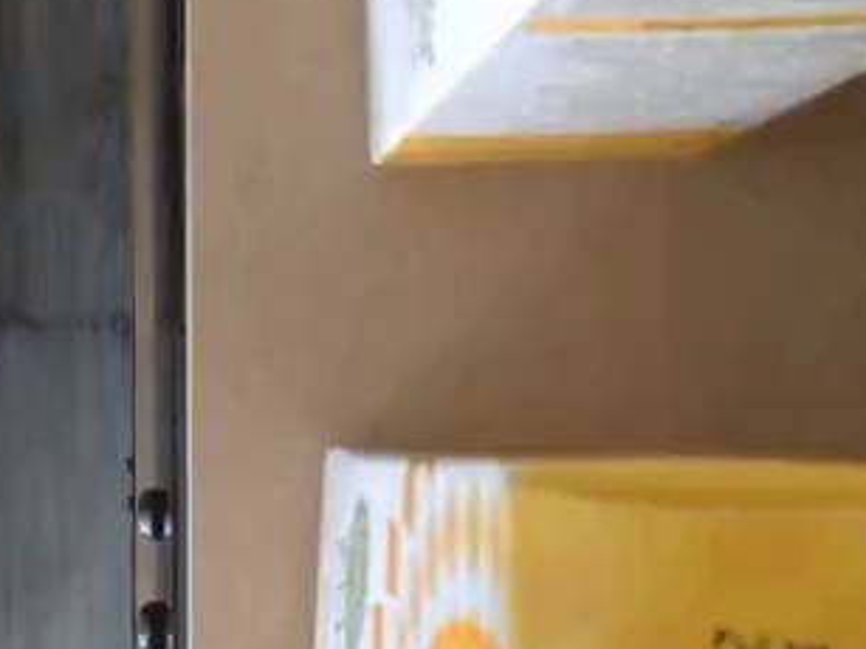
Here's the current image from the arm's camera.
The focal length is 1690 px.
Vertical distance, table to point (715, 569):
0.14 meters
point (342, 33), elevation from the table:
0.00 meters
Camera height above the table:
0.27 meters
